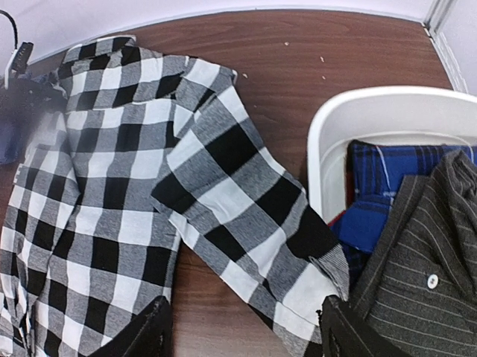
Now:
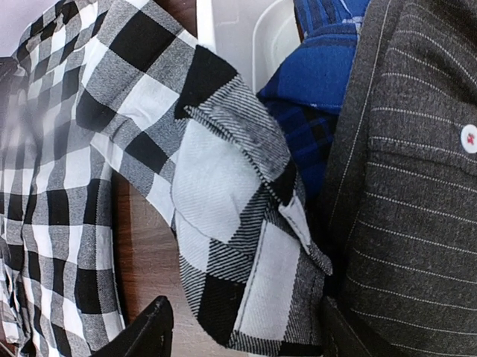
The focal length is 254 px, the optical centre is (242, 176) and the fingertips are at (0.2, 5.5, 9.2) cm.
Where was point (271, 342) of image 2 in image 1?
out of view
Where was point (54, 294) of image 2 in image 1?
[88, 329]
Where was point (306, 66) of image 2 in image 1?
[357, 222]
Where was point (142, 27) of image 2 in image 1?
[237, 140]
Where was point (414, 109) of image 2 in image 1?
[409, 267]
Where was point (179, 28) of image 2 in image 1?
[261, 145]
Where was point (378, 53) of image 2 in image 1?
[399, 226]
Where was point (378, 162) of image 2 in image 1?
[385, 288]
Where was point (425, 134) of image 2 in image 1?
[411, 279]
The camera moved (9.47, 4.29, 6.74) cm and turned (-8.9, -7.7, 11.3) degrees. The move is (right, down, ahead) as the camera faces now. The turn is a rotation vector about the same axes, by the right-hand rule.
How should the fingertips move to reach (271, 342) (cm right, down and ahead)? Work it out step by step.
Match in image 1: out of view, so can't triangulate
Estimated depth ≈ 7.7 cm
Right of the camera ≈ 1.1 cm
Down from the camera ≈ 5.9 cm
Offset = (right, down, depth) − fingertips = (1.1, 5.9, 7.7) − (0.2, 5.5, 9.2) = (0.9, 0.4, -1.5) cm
Would closing now pinch that exact spot? yes
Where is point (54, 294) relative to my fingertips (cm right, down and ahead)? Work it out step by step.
Match in image 1: (88, 329)
Lens distortion: too large to triangulate
Estimated depth ≈ 21.0 cm
Right of the camera ≈ -21.3 cm
Down from the camera ≈ 13.4 cm
Offset = (right, down, depth) − fingertips = (-21.3, 13.4, 21.0) − (0.2, 5.5, 9.2) = (-21.5, 7.9, 11.8) cm
Would closing now pinch that exact spot? no
